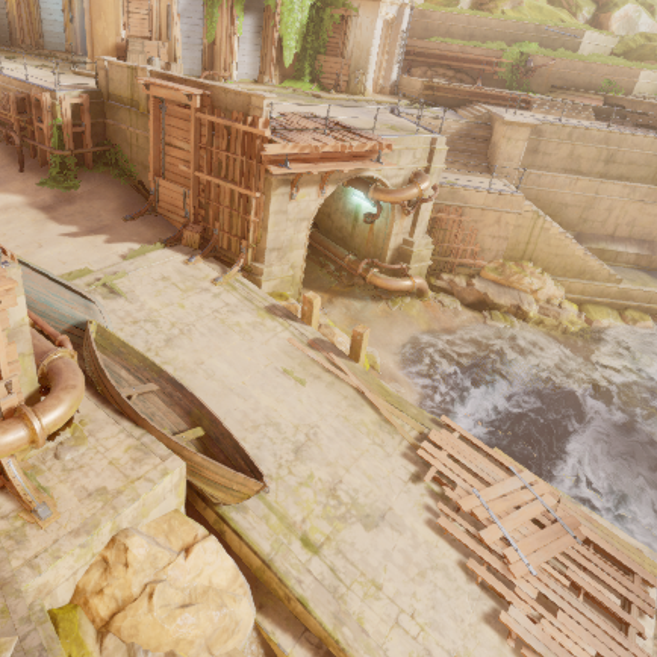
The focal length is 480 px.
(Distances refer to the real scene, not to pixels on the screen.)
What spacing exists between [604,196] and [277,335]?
1738 cm

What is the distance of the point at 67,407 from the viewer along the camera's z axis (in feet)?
25.2

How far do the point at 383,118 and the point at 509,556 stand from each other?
16127 millimetres

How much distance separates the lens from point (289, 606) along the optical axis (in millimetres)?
9268

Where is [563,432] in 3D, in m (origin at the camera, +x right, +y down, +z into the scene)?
(7.42, 3.18, 16.50)

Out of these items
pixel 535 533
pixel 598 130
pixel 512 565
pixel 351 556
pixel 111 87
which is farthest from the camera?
pixel 598 130

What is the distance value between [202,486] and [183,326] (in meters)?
5.06

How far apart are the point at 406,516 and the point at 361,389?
3.43 m

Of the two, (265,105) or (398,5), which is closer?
(265,105)

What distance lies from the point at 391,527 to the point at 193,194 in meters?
11.4

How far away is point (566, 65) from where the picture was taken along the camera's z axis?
25663 millimetres

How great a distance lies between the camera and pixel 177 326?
42.5 feet

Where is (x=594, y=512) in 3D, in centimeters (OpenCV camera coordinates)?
(633, 432, 1275)

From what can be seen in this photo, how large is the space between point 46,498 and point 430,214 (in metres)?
16.1

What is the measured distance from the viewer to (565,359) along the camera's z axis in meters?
19.5

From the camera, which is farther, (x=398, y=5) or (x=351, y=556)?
(x=398, y=5)

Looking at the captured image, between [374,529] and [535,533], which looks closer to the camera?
[374,529]

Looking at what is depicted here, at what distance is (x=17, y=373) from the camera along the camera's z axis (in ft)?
24.8

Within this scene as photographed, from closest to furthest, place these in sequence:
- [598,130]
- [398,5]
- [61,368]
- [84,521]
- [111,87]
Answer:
[84,521] → [61,368] → [111,87] → [598,130] → [398,5]

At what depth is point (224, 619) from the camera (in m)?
8.14

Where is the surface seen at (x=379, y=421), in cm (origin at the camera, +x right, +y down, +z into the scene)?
(123, 228, 1275)

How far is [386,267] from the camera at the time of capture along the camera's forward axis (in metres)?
19.2

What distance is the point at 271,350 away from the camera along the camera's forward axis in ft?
44.0
